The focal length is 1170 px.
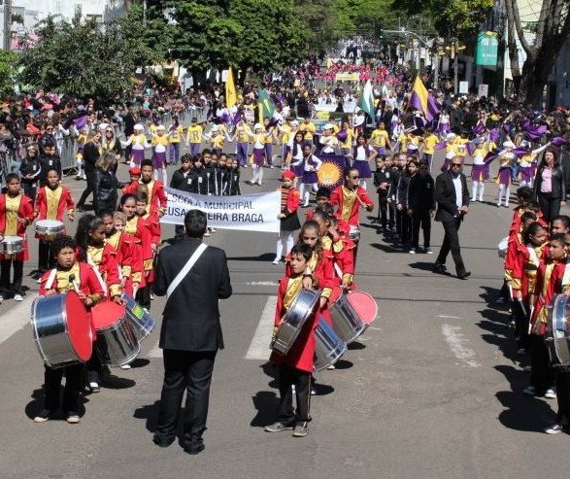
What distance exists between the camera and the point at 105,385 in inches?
421

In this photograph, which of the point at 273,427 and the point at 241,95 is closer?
the point at 273,427

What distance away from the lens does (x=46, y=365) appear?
9.07 metres

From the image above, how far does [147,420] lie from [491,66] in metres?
63.5

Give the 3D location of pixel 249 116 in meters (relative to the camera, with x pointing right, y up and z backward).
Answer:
(-1.31, 4.50, -42.72)

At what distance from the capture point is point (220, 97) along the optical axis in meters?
54.4

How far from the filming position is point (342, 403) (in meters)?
10.3

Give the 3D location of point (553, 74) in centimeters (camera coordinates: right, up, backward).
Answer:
(1321, 814, -5776)

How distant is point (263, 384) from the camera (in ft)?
35.4

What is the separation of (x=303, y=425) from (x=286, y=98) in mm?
60146

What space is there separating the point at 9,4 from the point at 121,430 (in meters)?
30.5

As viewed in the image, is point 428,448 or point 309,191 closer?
point 428,448

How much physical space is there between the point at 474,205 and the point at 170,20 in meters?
44.0

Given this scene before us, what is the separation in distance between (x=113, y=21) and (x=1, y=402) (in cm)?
2872

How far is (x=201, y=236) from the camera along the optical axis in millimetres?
8802

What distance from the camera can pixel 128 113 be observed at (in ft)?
123

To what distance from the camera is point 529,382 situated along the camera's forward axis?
36.5 ft

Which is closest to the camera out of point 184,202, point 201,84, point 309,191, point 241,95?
point 184,202

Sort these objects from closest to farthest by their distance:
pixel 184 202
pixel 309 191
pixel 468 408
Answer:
pixel 468 408 < pixel 184 202 < pixel 309 191

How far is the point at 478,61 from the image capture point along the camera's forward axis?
67.4m

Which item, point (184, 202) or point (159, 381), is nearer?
point (159, 381)

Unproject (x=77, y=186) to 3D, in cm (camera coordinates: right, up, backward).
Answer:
(-514, 132, -2894)

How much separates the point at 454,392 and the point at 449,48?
6236 cm
